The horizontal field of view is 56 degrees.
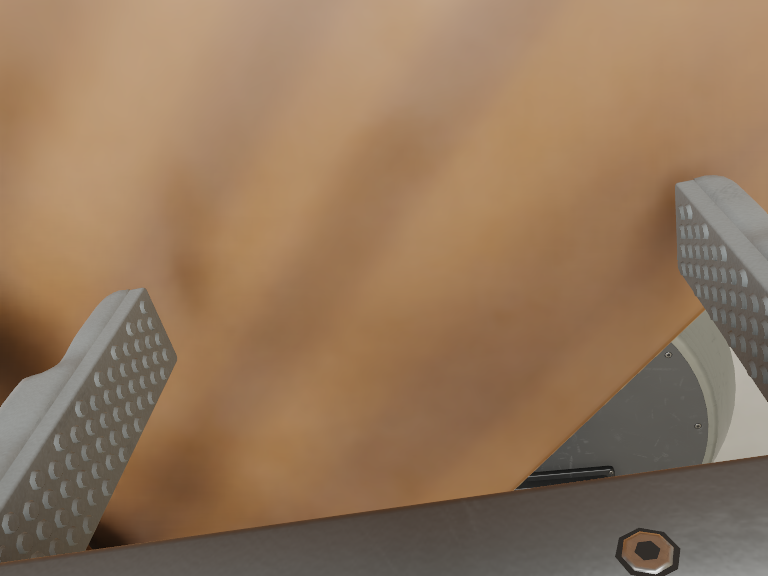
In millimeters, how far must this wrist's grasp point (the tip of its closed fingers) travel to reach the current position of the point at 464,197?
25

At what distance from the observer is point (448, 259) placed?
172 mm

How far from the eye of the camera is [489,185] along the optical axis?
161mm

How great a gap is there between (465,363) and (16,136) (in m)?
0.122

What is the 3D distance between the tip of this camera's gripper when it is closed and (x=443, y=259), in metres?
0.022

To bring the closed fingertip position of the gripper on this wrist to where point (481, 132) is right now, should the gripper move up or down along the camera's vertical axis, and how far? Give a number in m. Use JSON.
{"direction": "up", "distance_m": 0.031}

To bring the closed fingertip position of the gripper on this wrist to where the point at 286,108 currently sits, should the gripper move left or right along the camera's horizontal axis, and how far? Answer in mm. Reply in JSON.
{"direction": "left", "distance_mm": 26}

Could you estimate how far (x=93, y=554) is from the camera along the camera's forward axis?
2.76 inches

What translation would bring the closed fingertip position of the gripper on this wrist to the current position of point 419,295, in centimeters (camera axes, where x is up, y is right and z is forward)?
(-0.4, 0.4, 2.5)

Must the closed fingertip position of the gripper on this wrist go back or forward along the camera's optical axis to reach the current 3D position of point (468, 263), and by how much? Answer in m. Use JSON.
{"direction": "forward", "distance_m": 0.019}

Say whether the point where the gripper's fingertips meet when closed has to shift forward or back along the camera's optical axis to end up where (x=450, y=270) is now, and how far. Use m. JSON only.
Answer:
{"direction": "forward", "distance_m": 0.020}

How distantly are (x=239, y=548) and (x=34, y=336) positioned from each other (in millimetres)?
156

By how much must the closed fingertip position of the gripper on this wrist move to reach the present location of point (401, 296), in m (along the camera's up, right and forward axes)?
(-0.004, 0.000, 0.026)

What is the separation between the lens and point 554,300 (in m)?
0.174

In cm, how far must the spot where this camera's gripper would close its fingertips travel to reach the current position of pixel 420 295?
2.5

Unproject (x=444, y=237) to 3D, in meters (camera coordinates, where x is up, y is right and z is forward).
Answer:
(0.012, 0.014, 0.169)

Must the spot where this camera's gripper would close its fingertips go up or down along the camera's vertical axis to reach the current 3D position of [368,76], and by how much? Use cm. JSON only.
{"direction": "up", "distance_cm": 4.3}

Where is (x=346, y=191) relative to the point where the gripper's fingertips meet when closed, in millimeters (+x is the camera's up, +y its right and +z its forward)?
(20, -13, 13)

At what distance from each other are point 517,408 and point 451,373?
2.1cm

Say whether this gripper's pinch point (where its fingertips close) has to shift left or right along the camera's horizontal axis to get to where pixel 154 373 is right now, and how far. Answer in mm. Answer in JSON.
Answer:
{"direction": "left", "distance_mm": 53}
